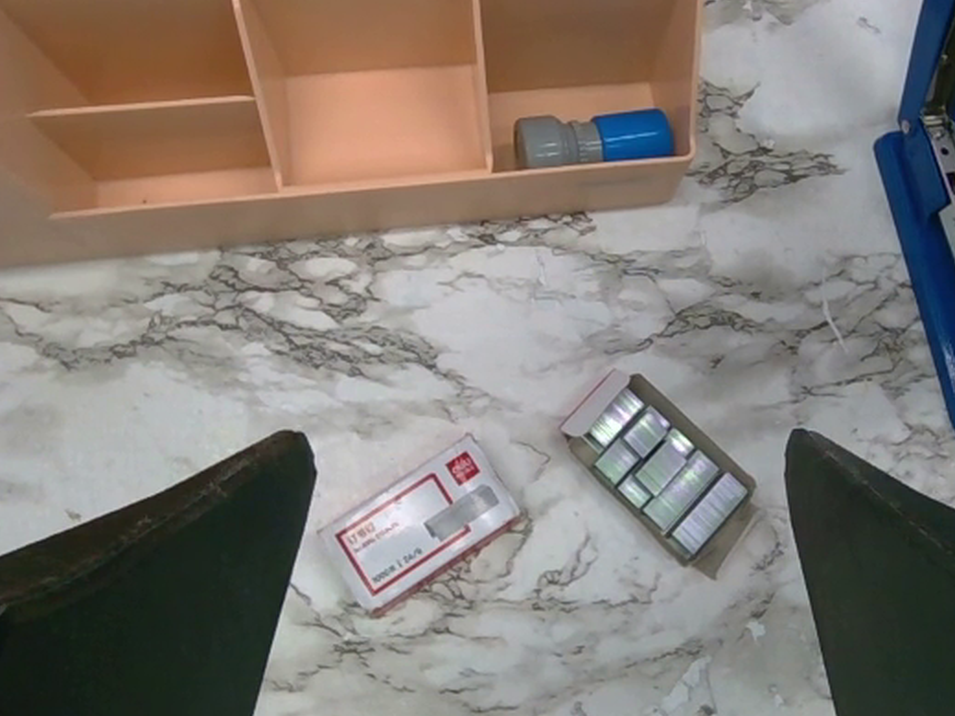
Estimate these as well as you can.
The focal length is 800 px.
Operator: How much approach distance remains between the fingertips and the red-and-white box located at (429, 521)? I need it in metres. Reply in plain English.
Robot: 0.062 metres or so.
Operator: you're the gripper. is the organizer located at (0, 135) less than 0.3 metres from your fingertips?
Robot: Yes.
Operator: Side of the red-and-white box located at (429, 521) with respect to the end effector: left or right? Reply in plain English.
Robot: Left, I think.
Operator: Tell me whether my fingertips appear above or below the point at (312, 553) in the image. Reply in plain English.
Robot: The fingertips appear above the point at (312, 553) in the image.
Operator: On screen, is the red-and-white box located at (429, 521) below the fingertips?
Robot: Yes.
